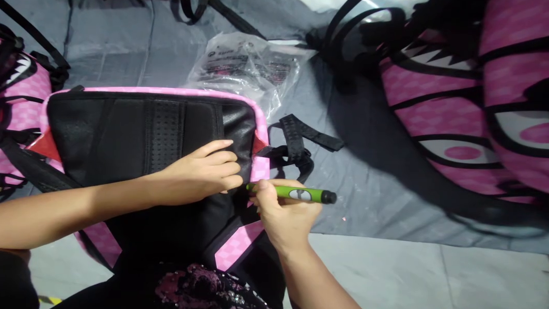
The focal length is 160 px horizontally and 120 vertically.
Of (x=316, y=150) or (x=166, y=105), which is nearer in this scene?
(x=166, y=105)

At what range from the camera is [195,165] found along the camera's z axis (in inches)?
7.16

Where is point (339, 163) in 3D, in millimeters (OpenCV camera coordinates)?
(117, 28, 441)

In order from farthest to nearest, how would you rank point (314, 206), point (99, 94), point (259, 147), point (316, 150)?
point (316, 150), point (259, 147), point (314, 206), point (99, 94)

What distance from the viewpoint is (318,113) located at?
1.518 feet

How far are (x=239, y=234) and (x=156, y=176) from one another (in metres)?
0.20

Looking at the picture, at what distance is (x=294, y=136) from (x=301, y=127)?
0.10 m

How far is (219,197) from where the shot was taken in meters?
0.26

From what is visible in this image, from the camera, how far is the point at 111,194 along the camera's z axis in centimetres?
12.8

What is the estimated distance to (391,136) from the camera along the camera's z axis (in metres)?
0.50

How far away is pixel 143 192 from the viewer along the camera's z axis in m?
0.15

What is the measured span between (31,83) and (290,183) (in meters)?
0.58

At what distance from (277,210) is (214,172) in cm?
9.9

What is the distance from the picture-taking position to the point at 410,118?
0.48 m

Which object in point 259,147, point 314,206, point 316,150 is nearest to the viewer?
point 314,206

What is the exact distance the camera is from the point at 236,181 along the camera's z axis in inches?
8.32

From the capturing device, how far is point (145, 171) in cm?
19.6

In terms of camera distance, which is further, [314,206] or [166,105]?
[314,206]

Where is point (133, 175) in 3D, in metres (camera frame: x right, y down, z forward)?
(-0.201, 0.041, 0.188)

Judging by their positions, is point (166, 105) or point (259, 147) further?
point (259, 147)

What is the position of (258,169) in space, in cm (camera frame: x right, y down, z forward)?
(-2.3, 3.2, 28.6)

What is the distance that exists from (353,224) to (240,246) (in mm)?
228

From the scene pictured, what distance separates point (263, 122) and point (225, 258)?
11.98 inches
